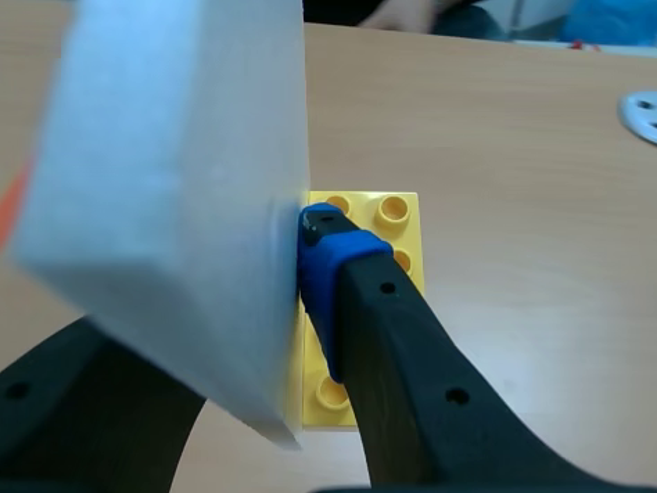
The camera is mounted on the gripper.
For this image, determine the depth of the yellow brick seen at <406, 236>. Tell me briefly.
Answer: The yellow brick seen at <406, 236> appears at a camera distance of 15.6 cm.
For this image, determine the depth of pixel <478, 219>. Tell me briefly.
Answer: Pixel <478, 219> appears at a camera distance of 36.9 cm.
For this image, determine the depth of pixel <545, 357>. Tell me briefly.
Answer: Pixel <545, 357> appears at a camera distance of 30.8 cm.
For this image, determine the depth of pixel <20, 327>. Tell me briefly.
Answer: Pixel <20, 327> appears at a camera distance of 30.6 cm.
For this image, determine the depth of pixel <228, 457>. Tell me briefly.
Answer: Pixel <228, 457> appears at a camera distance of 26.9 cm.
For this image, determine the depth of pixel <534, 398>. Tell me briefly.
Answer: Pixel <534, 398> appears at a camera distance of 29.3 cm.
